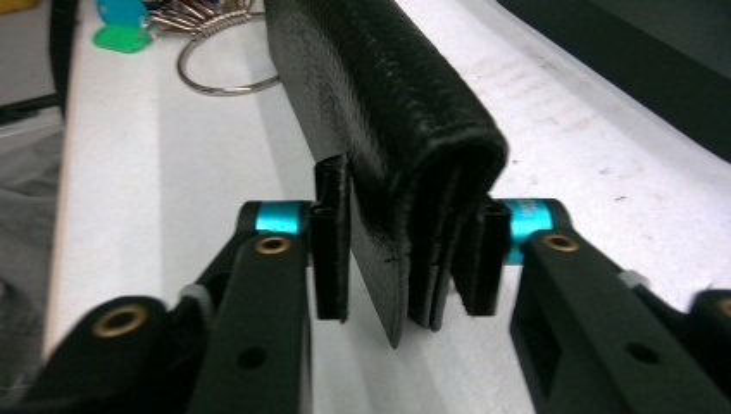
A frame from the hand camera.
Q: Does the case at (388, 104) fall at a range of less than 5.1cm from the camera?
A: no
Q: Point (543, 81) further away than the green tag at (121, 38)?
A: no
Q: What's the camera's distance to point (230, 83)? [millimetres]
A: 221mm
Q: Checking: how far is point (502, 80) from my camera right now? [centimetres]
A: 20.6cm
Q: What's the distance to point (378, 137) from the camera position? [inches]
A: 3.0in
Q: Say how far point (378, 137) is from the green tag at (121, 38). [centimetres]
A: 26.4cm
